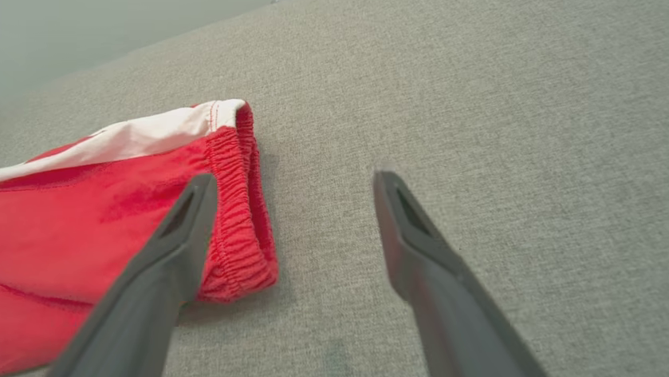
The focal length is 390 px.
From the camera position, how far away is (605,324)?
162mm

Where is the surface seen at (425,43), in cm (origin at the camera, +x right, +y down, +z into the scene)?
(6.3, -10.1, 27.8)

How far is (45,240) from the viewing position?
0.219 m

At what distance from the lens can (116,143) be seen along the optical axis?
0.735 feet

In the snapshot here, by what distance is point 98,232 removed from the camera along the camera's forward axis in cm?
21.5

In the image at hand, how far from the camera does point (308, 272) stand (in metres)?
0.195

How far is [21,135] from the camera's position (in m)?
0.345

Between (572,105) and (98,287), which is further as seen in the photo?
(572,105)

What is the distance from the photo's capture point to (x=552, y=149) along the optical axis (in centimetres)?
20.6

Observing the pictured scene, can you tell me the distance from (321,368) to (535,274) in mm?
96

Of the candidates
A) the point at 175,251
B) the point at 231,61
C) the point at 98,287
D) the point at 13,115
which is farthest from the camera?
the point at 13,115

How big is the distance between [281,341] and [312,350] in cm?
1.5

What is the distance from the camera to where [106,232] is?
0.702ft

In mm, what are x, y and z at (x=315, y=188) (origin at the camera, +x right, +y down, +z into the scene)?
(-11, 0, 221)

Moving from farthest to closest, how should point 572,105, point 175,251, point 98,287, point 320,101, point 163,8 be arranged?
1. point 163,8
2. point 320,101
3. point 572,105
4. point 98,287
5. point 175,251

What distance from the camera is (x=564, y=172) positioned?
0.198 m

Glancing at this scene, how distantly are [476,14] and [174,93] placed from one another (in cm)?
24.4

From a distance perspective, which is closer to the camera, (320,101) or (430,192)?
(430,192)

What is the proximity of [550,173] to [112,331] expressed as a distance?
0.197 meters

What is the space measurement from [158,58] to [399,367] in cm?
36.3

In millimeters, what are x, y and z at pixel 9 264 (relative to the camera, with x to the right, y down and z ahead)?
(-191, 46, 210)

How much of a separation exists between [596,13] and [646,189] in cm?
13.8

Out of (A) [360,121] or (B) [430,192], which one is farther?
(A) [360,121]
